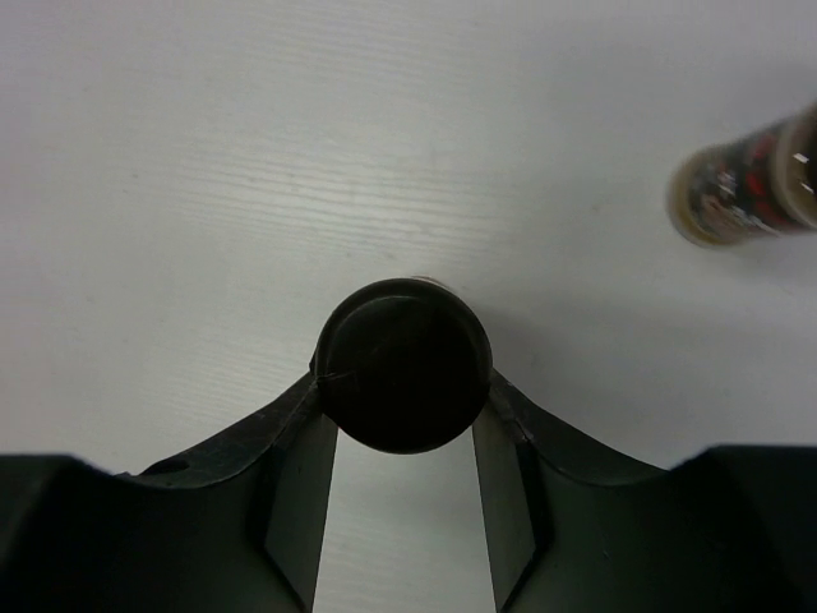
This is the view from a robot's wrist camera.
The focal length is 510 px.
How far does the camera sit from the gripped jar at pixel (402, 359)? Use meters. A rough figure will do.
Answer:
Its depth is about 0.11 m.
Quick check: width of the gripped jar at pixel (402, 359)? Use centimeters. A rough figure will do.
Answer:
roughly 4 cm
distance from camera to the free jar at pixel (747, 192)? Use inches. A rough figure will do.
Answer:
6 in from the camera.
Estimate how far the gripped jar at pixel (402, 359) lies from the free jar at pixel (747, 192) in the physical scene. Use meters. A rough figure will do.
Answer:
Estimated: 0.12 m.
